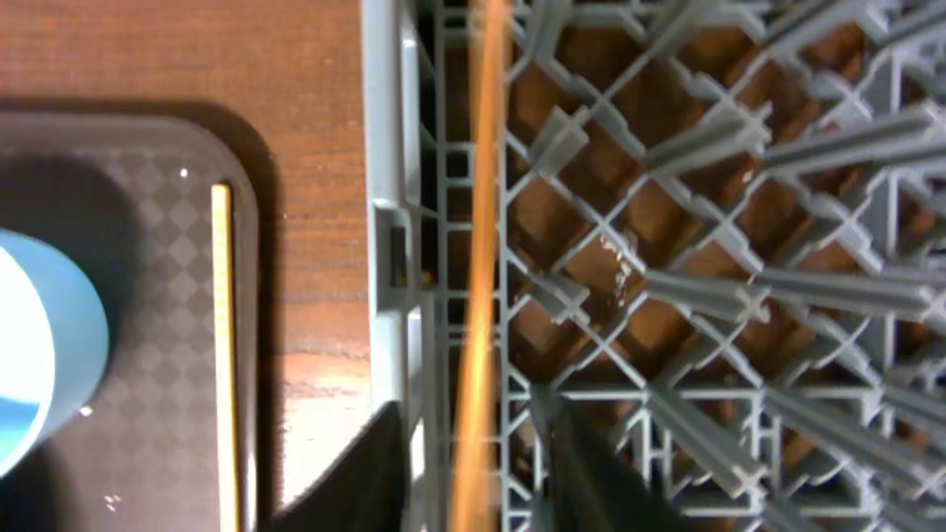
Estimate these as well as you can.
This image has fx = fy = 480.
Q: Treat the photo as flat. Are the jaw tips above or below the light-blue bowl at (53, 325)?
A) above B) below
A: B) below
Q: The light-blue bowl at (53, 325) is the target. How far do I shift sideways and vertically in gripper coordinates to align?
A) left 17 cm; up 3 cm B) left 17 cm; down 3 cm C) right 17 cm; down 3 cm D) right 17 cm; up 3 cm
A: B) left 17 cm; down 3 cm
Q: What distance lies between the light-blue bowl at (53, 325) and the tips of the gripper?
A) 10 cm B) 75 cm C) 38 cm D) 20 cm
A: D) 20 cm
